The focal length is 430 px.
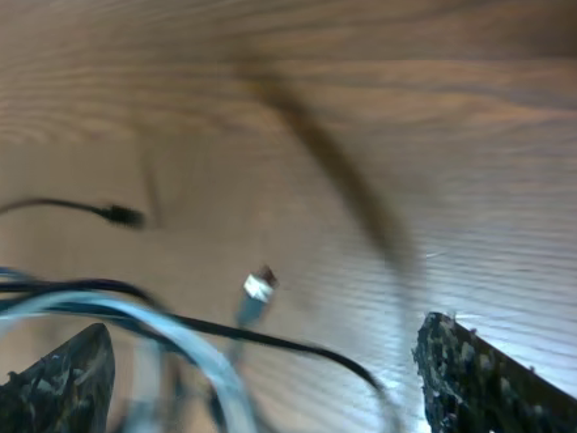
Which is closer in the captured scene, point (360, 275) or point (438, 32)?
point (438, 32)

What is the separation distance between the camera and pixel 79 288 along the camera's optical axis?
41.9 cm

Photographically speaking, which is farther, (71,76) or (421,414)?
(71,76)

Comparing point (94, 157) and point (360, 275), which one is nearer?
point (360, 275)

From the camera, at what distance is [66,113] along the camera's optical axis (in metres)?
0.410

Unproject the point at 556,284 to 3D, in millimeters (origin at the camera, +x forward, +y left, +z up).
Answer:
(186, -112, -28)

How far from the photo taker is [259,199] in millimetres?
274

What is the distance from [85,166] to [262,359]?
0.830 ft

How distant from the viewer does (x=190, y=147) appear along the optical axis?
1.009ft

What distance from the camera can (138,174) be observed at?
34.7 cm

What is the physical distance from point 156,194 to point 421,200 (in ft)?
0.686

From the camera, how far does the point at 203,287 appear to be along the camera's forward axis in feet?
1.021

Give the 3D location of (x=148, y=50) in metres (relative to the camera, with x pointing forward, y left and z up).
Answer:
(0.328, 0.112, 0.132)

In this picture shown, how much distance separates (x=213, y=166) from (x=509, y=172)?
182mm

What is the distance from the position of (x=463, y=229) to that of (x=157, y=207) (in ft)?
0.749

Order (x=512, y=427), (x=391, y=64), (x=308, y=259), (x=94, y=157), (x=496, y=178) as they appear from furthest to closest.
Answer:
(x=94, y=157) > (x=308, y=259) > (x=391, y=64) > (x=496, y=178) > (x=512, y=427)

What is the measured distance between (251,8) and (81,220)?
26.7 centimetres

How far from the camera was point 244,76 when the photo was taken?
27.4 centimetres

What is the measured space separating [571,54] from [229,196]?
0.197 metres

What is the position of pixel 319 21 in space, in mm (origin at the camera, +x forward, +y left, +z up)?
(239, -17, 110)

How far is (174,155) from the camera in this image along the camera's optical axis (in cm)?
31.8

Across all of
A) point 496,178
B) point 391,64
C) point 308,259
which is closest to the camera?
point 496,178

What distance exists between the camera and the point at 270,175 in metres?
0.268
